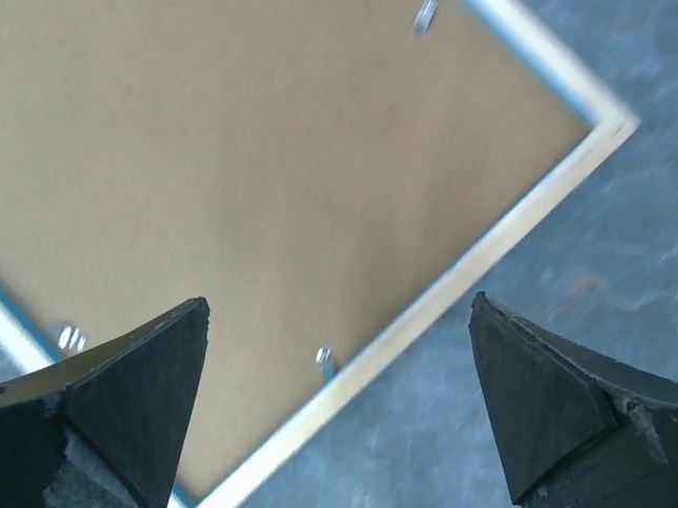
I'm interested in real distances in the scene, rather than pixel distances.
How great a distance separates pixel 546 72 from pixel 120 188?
25.5 cm

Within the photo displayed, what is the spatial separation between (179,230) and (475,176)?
6.87 inches

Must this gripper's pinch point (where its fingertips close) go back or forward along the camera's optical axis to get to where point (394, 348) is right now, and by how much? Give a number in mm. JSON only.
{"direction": "forward", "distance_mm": 111}

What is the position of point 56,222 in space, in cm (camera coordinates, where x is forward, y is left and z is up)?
(27.6, 17.0, 1.9)

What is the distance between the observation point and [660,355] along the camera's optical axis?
25.2 centimetres

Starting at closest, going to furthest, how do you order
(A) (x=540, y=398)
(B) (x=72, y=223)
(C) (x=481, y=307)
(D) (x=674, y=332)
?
(A) (x=540, y=398) → (C) (x=481, y=307) → (D) (x=674, y=332) → (B) (x=72, y=223)

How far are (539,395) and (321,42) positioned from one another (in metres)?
0.234

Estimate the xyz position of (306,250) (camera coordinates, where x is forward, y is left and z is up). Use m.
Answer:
(0.266, 0.019, 0.002)

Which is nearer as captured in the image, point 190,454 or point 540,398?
point 540,398

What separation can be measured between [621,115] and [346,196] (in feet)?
0.524

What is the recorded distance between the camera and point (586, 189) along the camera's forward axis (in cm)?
25.5

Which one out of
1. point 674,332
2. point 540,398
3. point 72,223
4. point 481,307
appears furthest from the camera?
point 72,223

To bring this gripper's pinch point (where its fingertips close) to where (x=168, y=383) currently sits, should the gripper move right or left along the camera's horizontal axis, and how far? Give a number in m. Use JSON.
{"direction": "left", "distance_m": 0.042}

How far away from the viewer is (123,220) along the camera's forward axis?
0.273 metres

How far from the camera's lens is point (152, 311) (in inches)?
10.68

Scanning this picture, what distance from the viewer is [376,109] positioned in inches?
10.38

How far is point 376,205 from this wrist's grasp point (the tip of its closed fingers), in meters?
0.124

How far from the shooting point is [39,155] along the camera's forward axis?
0.277 metres

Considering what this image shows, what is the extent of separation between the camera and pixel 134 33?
27.4 cm

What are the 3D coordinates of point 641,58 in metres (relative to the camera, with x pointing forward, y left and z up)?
(0.254, -0.170, 0.110)

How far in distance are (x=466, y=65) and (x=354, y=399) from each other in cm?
20.2

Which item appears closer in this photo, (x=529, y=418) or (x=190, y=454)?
(x=529, y=418)

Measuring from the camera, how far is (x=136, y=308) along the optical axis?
27.2cm

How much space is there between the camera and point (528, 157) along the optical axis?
0.257 metres

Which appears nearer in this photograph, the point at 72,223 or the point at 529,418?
the point at 529,418

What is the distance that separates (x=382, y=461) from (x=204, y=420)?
106mm

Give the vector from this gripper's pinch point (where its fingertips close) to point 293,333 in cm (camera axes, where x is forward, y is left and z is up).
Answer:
(11.6, 2.6, -2.9)
